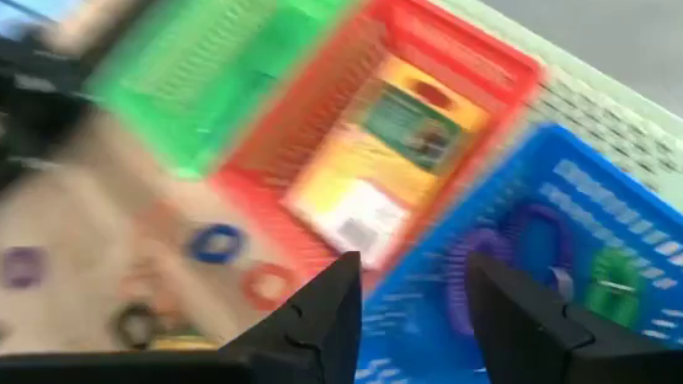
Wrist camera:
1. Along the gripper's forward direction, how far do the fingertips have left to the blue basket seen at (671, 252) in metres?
0.056
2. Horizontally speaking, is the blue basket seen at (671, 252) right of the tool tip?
Yes.
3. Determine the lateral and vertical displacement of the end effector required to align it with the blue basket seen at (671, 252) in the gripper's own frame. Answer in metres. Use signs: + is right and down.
[0.114, 0.028]
